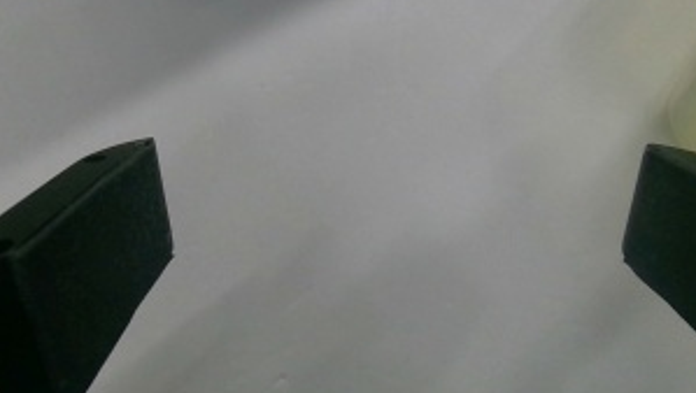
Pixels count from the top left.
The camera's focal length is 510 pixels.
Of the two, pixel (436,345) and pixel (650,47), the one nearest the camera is pixel (436,345).
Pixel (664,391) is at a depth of 11.7 centimeters.
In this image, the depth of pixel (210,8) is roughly 17.2 centimeters.
